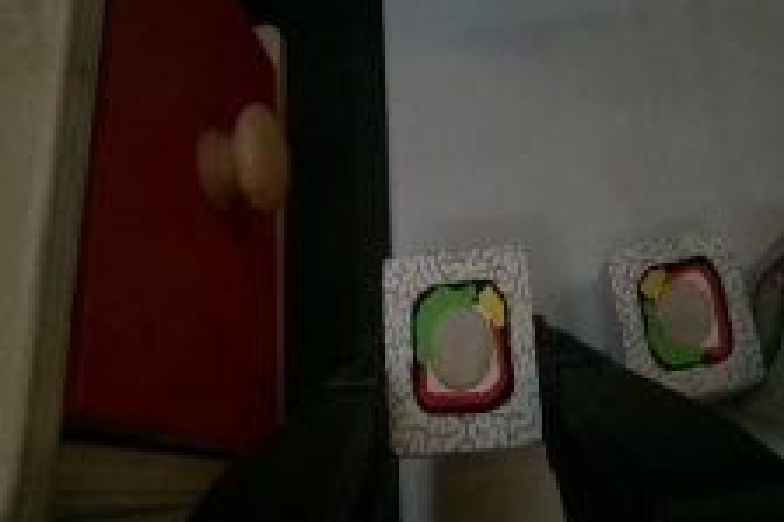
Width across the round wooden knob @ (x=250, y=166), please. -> I'd put it at 0.9 in.
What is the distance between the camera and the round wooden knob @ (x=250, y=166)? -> Close to 5.6 in.
